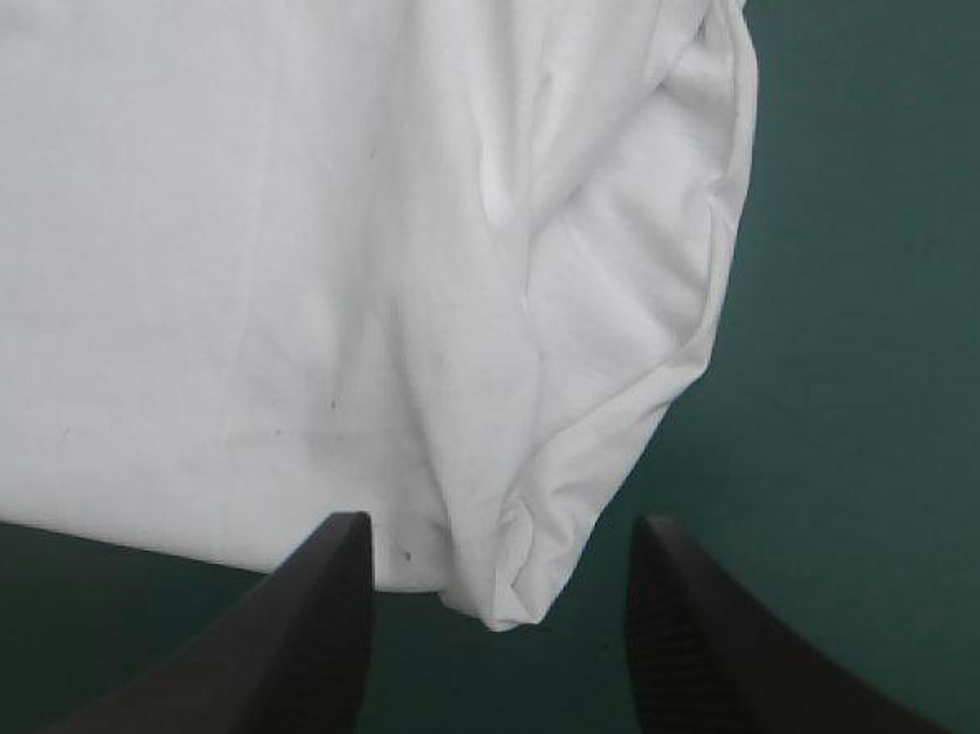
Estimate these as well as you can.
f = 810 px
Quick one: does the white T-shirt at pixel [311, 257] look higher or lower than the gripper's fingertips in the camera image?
higher

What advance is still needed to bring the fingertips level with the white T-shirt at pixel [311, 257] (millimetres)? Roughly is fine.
about 160mm

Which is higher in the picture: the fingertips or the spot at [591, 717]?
the fingertips

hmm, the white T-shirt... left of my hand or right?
left

